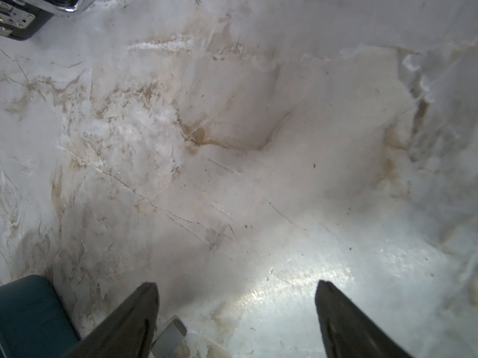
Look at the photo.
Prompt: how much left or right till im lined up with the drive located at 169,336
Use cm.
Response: left: 6.9 cm

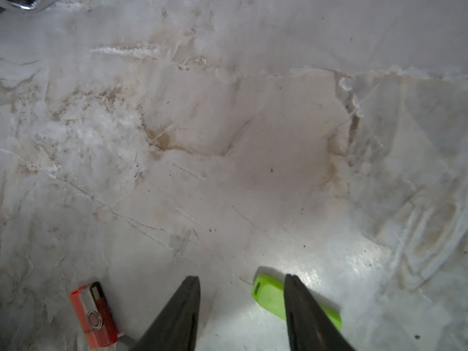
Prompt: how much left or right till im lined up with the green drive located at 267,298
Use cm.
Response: right: 1.6 cm

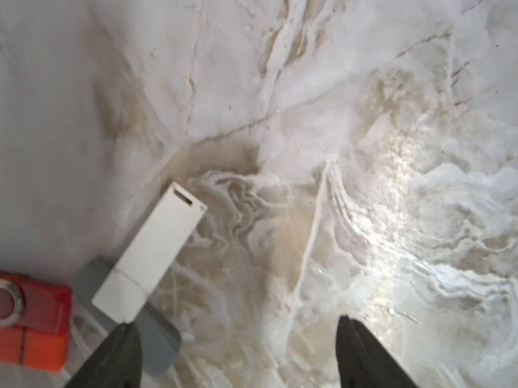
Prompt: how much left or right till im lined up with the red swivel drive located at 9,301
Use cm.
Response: left: 9.6 cm

